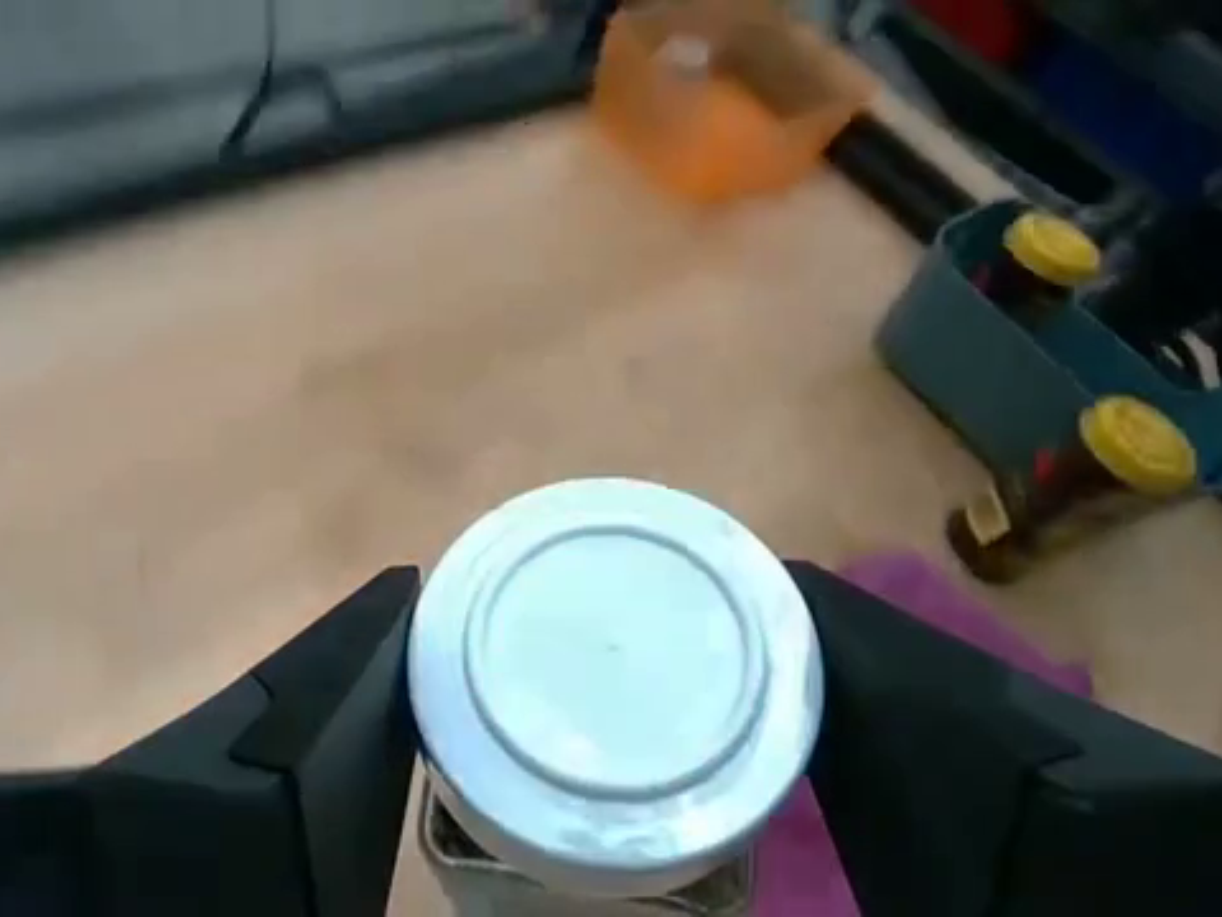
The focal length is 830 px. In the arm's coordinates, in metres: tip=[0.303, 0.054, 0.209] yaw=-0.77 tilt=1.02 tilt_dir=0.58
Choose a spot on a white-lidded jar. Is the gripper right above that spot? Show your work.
White-lidded jar: pixel (614, 653)
Going straight down, the gripper lands at: (587, 610)
Error right in the picture ≈ -0.006 m, ignoring height (the point only appears right of the landing spot because of the viewpoint)
Error up in the picture ≈ -0.014 m
Picture right, in the arm's axes = (cos(yaw), sin(yaw)) = (cos(-0.77), sin(-0.77)) = (0.718, -0.696)
Picture up, in the arm's axes = (-sin(yaw), cos(yaw)) = (0.696, 0.718)
Move = error right × picture right + error up × picture up = -0.006 × (0.718, -0.696) + (-0.014) × (0.696, 0.718) = (-0.014, -0.006) m
Target = tip + move = (0.303, 0.054) + (-0.014, -0.006) = (0.289, 0.048) m
Distance to move = √((-0.014)² + (-0.006)²) = 0.015 m
Lined up (within 0.02 m)? 0.015 < 0.02, so yes
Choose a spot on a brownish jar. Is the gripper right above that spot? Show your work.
Brownish jar: pixel (1101, 480)
Going straight down, the gripper lands at: (587, 610)
Error right in the picture ≈ 0.320 m
Error up in the picture ≈ 0.171 m
Picture right, in the arm's axes = (cos(yaw), sin(yaw)) = (cos(-0.77), sin(-0.77)) = (0.718, -0.696)
Picture up, in the arm's axes = (-sin(yaw), cos(yaw)) = (0.696, 0.718)
Move = error right × picture right + error up × picture up = 0.320 × (0.718, -0.696) + 0.171 × (0.696, 0.718) = (0.349, -0.100) m
Target = tip + move = (0.303, 0.054) + (0.349, -0.100) = (0.652, -0.046) m
Distance to move = √(0.349² + (-0.100)²) = 0.363 m
Lined up (within 0.02 m)? 0.363 ≥ 0.02, so no
